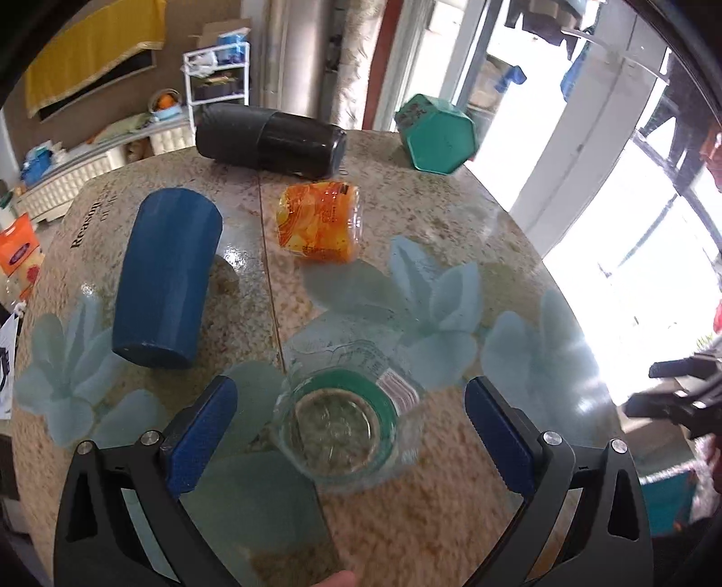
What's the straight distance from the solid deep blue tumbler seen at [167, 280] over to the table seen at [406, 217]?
24.2 cm
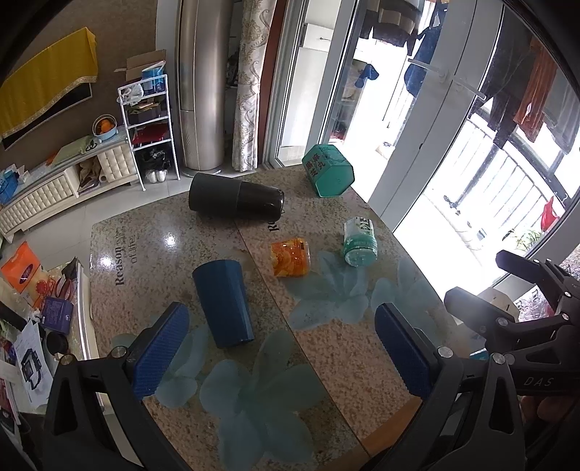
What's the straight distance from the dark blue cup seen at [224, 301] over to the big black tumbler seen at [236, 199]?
19.2 cm
